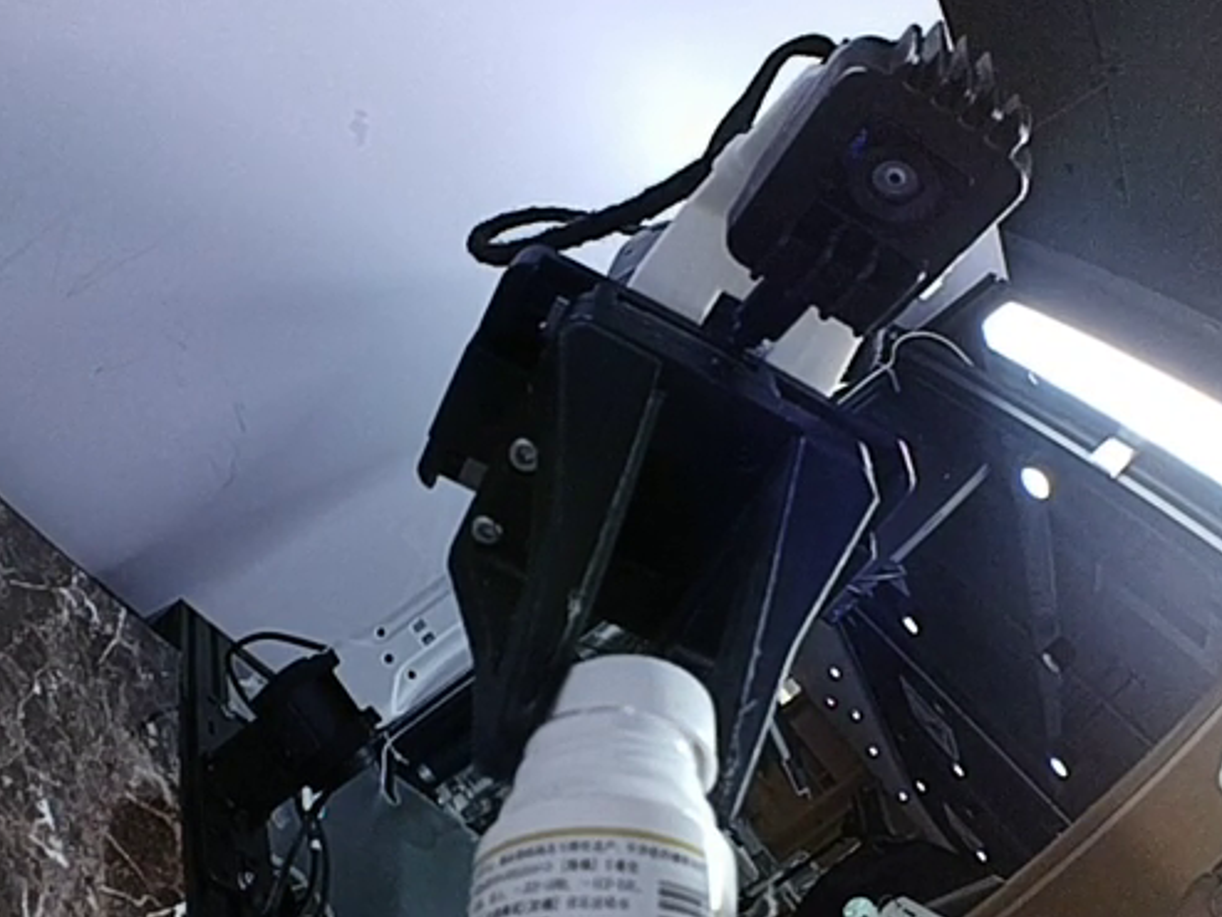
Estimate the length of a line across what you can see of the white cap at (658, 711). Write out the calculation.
Actual span ≈ 2.2 cm
Edges: (573, 669), (715, 739)
Span in the image = √((715 - 573)² + (739 - 669)²) = 158 px
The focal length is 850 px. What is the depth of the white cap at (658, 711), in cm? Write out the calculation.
Distance from the camera = focal length · actual span / span in the image = 850 · 2.2 / 158 = 11.8 cm
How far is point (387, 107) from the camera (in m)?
0.586
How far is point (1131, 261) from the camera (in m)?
2.414
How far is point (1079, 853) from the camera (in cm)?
212.4
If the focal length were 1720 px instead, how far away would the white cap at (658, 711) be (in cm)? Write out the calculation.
Distance from the camera = focal length · actual span / span in the image = 1720 · 2.2 / 158 = 23.9 cm
